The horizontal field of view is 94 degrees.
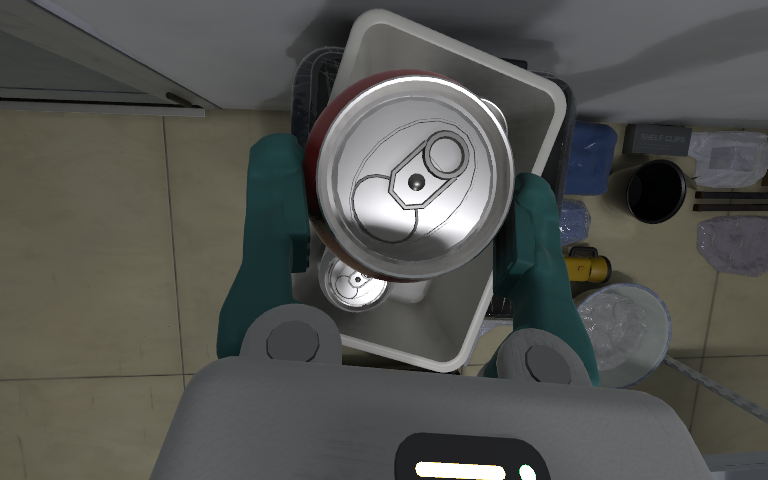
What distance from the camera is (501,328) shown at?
107.6cm

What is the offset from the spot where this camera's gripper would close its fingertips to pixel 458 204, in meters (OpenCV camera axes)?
(0.014, 0.010, -0.019)

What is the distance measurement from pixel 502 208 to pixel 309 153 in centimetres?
5.7

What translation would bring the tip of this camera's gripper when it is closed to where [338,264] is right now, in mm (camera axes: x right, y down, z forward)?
(-44, 40, 168)

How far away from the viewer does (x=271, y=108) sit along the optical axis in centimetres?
89.1

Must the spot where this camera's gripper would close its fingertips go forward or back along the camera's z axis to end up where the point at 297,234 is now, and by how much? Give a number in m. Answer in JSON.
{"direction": "back", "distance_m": 0.035}

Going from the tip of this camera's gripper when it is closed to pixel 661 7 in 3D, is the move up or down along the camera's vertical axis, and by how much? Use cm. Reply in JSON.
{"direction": "up", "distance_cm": 20.7}

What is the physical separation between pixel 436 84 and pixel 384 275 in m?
0.055

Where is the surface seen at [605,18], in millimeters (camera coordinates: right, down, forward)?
(232, -232, 375)

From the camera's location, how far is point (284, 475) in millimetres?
39

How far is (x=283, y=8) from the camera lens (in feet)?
1.202

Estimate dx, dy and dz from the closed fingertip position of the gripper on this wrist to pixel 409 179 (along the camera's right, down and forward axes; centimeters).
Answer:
(0.0, 0.3, -2.4)

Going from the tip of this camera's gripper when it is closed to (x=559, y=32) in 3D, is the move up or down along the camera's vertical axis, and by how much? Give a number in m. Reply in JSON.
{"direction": "up", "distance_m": 0.219}

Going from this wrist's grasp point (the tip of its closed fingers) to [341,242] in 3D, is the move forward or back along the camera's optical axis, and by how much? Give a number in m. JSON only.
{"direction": "back", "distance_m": 0.025}

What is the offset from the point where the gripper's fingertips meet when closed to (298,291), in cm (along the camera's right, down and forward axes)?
(-8.9, 7.0, 22.4)

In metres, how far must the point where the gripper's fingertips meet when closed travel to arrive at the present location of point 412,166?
0.024

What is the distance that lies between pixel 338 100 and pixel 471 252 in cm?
5.7

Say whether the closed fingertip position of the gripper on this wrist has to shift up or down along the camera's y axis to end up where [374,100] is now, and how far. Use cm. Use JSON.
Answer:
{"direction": "up", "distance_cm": 1.8}

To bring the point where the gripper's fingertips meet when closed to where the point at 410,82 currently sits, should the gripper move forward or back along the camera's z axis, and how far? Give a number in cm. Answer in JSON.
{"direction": "back", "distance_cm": 2.9}

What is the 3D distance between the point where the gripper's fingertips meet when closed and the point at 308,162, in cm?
3.5
